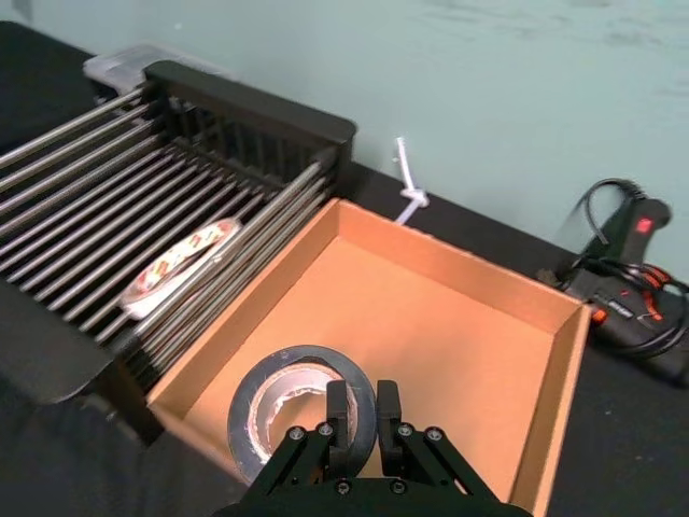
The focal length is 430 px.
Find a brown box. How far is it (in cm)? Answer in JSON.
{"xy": [479, 344], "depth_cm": 30.2}
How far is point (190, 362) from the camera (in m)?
0.24
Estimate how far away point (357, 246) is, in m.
0.36
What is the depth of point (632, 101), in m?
0.29
